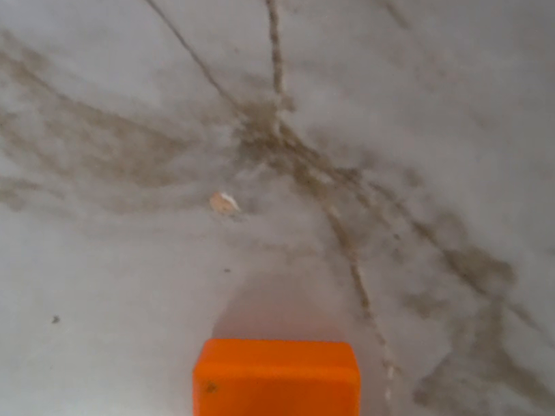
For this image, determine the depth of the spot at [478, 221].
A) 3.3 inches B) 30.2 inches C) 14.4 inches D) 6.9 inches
A
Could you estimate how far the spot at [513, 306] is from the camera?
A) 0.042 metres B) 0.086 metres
B
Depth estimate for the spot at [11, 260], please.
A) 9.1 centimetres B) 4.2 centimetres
A
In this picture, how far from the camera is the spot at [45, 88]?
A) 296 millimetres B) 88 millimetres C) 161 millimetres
B
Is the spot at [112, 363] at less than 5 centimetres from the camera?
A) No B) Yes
A
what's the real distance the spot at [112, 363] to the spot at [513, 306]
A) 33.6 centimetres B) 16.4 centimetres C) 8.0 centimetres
C
